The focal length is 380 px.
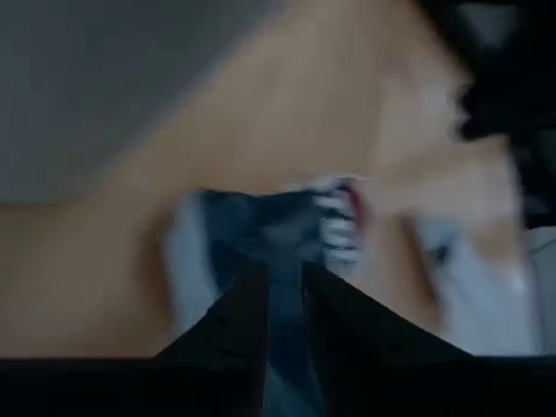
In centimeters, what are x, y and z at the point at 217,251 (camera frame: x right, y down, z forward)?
(-2.2, 1.6, 13.6)

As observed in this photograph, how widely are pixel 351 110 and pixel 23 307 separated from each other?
0.22m

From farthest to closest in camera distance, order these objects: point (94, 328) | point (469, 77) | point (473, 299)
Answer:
point (469, 77), point (473, 299), point (94, 328)

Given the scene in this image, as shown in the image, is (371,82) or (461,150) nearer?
(371,82)

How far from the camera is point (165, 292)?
0.13 m

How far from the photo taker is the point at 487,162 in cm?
41.6

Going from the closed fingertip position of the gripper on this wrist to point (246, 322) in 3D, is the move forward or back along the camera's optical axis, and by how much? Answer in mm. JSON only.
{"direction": "back", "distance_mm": 42}

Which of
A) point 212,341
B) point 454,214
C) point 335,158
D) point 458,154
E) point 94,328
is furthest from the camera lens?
point 458,154

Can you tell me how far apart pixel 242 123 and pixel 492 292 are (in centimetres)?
23.9

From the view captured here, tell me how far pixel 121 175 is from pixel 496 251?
33.8 centimetres

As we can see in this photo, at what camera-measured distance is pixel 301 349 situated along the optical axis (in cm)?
14.4

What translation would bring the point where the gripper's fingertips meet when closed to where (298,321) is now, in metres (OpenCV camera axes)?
(0.005, 0.023, 0.035)

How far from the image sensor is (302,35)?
244 millimetres

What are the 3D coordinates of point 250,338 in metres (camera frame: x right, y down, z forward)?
(-0.005, 0.022, 0.063)

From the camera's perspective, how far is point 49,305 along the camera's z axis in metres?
0.10

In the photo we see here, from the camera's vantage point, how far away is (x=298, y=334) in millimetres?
144

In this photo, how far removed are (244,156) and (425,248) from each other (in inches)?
5.60

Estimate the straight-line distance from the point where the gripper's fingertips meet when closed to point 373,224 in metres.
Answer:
0.13

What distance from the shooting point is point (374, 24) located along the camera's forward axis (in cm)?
33.1

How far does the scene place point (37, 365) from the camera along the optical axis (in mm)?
33

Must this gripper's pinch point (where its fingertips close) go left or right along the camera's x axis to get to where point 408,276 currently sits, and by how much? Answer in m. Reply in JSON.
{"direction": "right", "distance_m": 0.076}

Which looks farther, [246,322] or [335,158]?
[335,158]

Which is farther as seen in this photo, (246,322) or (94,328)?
(94,328)

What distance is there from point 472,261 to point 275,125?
0.621 feet

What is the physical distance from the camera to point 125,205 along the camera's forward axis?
0.417 ft

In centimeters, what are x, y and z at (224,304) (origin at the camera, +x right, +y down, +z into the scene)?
(-1.1, 1.9, 7.5)

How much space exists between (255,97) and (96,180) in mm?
100
